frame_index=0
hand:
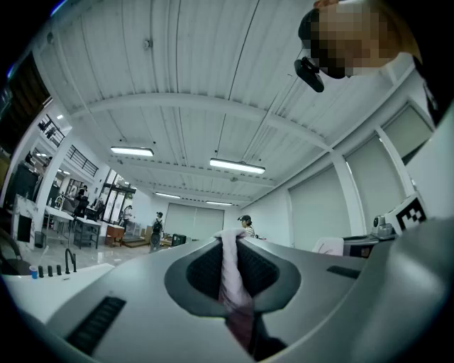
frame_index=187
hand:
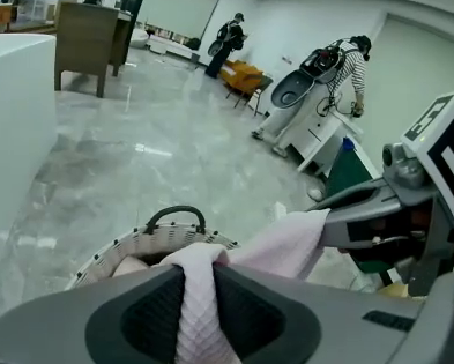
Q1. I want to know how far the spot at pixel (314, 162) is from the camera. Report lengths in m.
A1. 2.3 m

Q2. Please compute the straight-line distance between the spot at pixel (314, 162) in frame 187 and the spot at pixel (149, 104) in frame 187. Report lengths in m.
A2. 2.1 m

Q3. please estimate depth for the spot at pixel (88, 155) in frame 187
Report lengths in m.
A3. 0.8 m

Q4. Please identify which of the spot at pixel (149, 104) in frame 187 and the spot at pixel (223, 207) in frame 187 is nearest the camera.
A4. The spot at pixel (223, 207) in frame 187

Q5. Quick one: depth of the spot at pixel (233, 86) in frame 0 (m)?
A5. 1.1 m

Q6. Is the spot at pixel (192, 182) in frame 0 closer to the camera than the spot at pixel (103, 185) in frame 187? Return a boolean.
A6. False

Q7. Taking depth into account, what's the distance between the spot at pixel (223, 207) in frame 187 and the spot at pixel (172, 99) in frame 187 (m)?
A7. 1.4 m

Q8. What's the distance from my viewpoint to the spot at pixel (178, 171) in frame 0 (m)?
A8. 2.8 m

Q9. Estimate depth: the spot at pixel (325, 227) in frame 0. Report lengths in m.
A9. 1.7 m

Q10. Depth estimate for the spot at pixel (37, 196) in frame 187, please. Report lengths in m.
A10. 0.5 m

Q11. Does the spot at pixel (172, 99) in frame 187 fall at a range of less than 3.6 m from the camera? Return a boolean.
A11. True

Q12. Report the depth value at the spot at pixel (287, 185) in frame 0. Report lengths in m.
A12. 3.0 m

